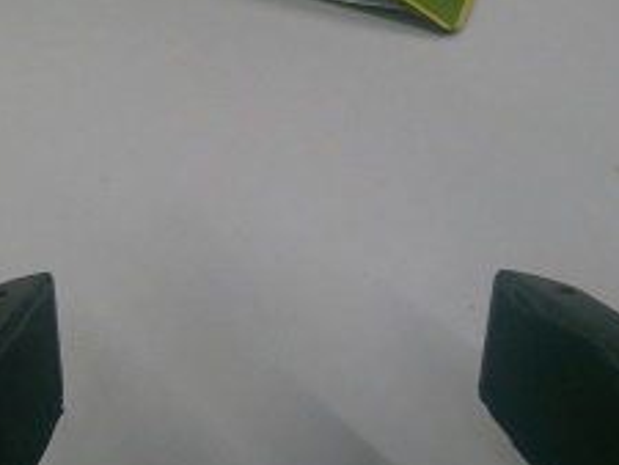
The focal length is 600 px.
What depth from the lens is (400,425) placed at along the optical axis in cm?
12.9

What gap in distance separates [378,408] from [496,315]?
0.043 metres

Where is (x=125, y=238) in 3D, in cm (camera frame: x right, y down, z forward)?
(-4.6, 0.1, 14.6)

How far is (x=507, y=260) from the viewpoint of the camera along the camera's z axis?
6.37 inches

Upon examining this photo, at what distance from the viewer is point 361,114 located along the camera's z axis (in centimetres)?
18.8

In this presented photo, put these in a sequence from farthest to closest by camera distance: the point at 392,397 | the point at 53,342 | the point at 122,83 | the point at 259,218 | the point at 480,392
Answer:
1. the point at 122,83
2. the point at 259,218
3. the point at 392,397
4. the point at 480,392
5. the point at 53,342

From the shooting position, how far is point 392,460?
0.124 meters

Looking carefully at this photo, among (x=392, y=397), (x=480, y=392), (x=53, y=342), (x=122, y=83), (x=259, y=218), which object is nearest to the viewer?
(x=53, y=342)

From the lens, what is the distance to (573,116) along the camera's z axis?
0.202 meters

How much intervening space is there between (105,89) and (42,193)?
0.145 feet

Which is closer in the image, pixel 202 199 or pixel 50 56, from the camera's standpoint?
pixel 202 199

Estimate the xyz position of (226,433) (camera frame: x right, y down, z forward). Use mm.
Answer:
(-17, 42, 121)

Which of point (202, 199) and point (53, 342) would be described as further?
point (202, 199)

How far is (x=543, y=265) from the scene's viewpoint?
163 millimetres

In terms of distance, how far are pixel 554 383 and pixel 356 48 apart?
14.9cm

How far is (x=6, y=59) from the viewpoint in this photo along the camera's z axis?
179 millimetres

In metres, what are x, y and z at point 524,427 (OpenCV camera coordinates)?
(0.031, 0.029, 0.091)

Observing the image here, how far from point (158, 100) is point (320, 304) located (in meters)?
0.082

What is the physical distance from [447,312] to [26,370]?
102 mm

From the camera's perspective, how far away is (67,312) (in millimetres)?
130

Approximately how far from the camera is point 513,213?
0.173m

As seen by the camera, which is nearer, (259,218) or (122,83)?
(259,218)

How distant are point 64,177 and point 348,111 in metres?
0.086
